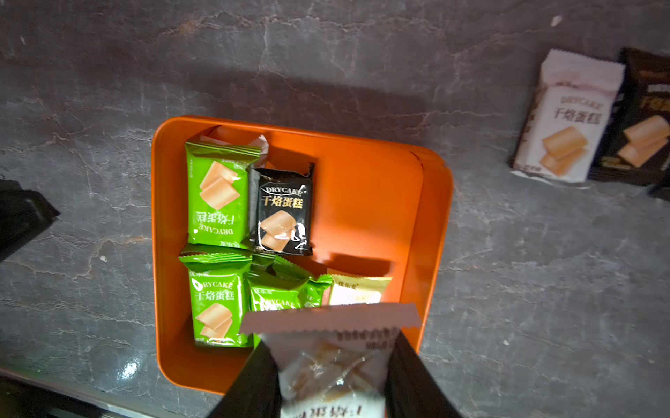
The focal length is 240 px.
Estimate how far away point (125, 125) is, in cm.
20.4
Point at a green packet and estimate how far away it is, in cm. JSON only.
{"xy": [217, 164], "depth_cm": 17.0}
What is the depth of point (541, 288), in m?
0.207
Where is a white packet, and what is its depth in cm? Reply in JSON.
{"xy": [580, 82], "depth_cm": 16.5}
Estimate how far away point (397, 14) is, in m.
0.175
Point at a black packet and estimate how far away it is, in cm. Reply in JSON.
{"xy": [280, 190], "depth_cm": 18.2}
